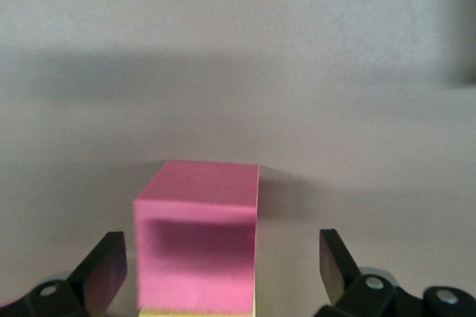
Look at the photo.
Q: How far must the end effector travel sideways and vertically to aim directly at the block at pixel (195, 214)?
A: 0.013m to the left, then 0.012m up
